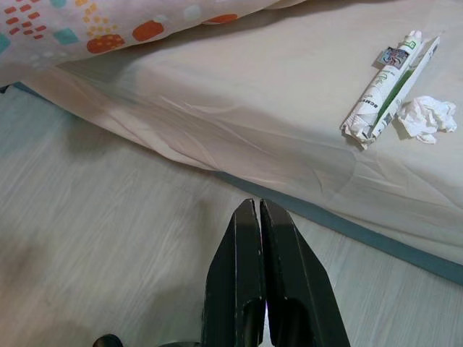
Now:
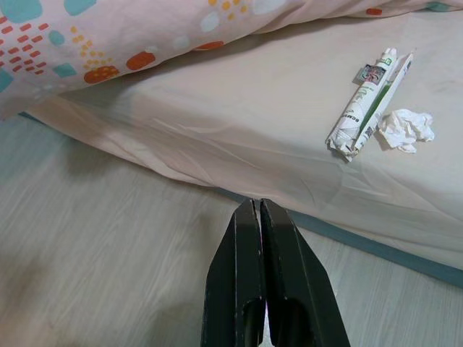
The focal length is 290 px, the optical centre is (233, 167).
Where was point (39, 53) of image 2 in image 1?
[38, 15]
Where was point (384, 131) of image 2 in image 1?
[404, 119]
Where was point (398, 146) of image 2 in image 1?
[417, 135]
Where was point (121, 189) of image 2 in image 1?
[121, 170]
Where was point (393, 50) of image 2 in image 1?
[418, 32]
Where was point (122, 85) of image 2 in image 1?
[127, 58]
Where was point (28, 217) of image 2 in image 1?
[27, 193]
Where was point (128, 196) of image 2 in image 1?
[128, 178]
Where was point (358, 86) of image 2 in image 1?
[378, 70]
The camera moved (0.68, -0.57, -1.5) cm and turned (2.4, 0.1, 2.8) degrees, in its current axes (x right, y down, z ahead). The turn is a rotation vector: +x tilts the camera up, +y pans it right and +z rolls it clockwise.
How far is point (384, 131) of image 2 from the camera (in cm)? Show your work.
Same point in image 1: (404, 119)
Lens distortion: small
With the camera's turn undone = (404, 119) rotated by (-2.4, -0.1, -2.8) degrees = (400, 123)
Parallax in x = 400 - 384 = 16 px
Pixels from centre = 400 - 233 = 167 px
Depth = (focal length * move right - pixels from centre * move ahead) / parallax = (290 * 0.68 - 167 * (-1.5)) / 16 = (197.2 - (-250.5)) / 16 = 447.7 / 16 = 28.0 cm
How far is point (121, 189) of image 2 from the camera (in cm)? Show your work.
Same point in image 1: (121, 170)
Lens distortion: small
With the camera's turn undone = (121, 170) rotated by (-2.4, -0.1, -2.8) degrees = (121, 188)
Parallax in y = 188 - 189 = -1 px, too small to triangulate
Estimated depth ≈ 77.4 cm
